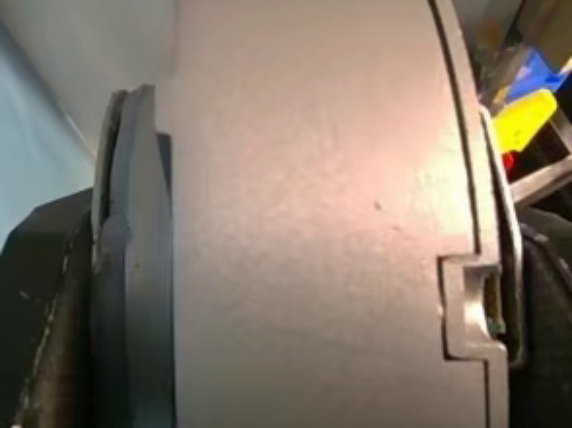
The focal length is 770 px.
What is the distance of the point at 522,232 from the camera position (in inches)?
3.31

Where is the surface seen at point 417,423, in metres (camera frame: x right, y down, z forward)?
(0.011, 0.018, 0.070)

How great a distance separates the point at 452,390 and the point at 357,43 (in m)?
0.04

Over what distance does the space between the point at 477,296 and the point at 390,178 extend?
13mm

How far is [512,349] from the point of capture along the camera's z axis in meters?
0.08

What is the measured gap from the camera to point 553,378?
0.07m

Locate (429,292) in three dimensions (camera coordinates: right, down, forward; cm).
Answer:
(1.3, 0.7, 7.1)

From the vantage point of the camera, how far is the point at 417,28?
0.275ft

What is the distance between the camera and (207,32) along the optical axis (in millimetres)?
80

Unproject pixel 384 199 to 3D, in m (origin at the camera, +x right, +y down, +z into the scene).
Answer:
(0.009, -0.001, 0.073)

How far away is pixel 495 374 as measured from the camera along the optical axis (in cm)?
7.1

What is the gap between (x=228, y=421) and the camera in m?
0.07

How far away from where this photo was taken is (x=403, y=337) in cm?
7.0

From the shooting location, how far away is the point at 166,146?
0.235 ft

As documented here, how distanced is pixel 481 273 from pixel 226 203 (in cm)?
2.5
